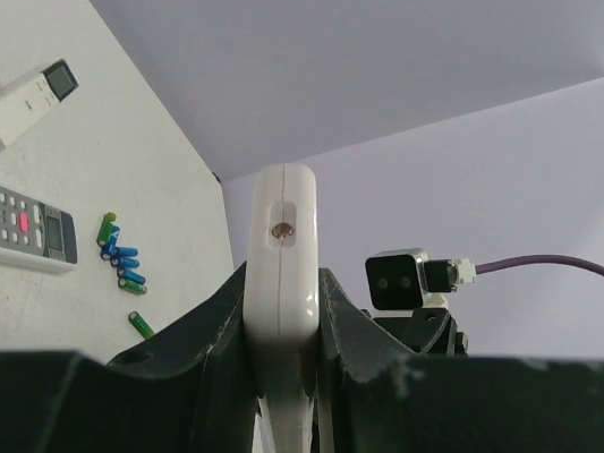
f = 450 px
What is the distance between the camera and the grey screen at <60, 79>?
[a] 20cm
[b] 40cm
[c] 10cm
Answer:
b
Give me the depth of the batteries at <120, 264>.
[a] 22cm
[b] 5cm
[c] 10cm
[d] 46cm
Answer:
d
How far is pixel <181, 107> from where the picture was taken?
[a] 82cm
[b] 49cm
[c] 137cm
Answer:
a
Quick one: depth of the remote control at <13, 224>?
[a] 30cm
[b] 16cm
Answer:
a
